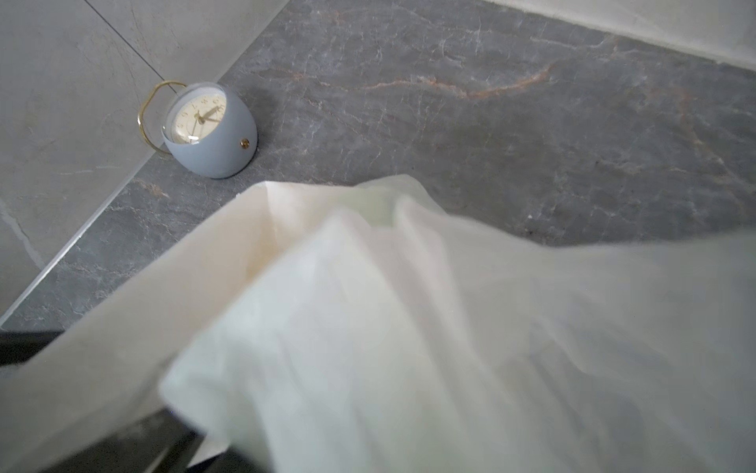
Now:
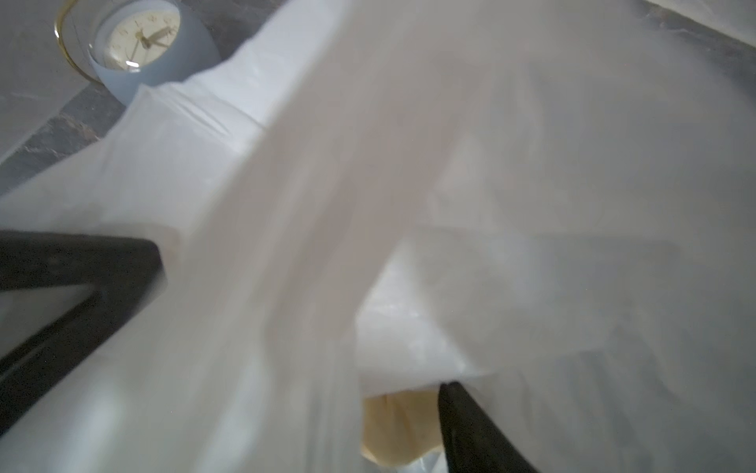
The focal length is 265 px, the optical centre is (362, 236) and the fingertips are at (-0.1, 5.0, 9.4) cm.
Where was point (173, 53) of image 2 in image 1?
[222, 127]
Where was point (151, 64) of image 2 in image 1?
[207, 137]
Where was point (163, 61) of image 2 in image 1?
[215, 133]
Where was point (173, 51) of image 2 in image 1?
[222, 125]
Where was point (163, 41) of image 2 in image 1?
[213, 117]
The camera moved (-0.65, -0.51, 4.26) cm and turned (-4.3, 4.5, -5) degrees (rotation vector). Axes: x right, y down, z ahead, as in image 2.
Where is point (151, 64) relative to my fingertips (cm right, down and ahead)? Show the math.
Match in image 1: (207, 137)
Lens distortion: small
With the camera's turn undone = (207, 137) rotated by (4.3, -4.5, 5) degrees = (183, 92)
Shift in x = 183 - 151 = 32 px
Pixels from centre = 183 - 362 = -179 px
Depth = (focal length * move right - pixels from centre * move ahead) / shift = (265 * (-0.65) - (-179) * 4.26) / 32 = (-172.25 - (-762.54)) / 32 = 590.29 / 32 = 18.4 cm
Right of the camera: about -14.6 cm
Down from the camera: about -11.2 cm
Offset = (right, down, depth) - fingertips = (-14.6, -11.2, 18.4) - (-0.1, 5.0, 9.4) = (-14.5, -16.2, 9.0) cm
Between the fingers? no
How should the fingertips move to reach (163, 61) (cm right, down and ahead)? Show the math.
Match in image 1: (215, 133)
Lens distortion: small
With the camera's turn undone = (215, 133) rotated by (4.3, -4.5, 5) degrees = (192, 89)
Shift in x = 192 - 163 = 29 px
Pixels from centre = 192 - 362 = -170 px
Depth = (focal length * move right - pixels from centre * move ahead) / shift = (265 * (-0.65) - (-170) * 4.26) / 29 = (-172.25 - (-724.2)) / 29 = 551.95 / 29 = 19.0 cm
Right of the camera: about -14.2 cm
Down from the camera: about -11.8 cm
Offset = (right, down, depth) - fingertips = (-14.2, -11.8, 19.0) - (-0.1, 5.0, 9.4) = (-14.1, -16.8, 9.6) cm
Between the fingers? no
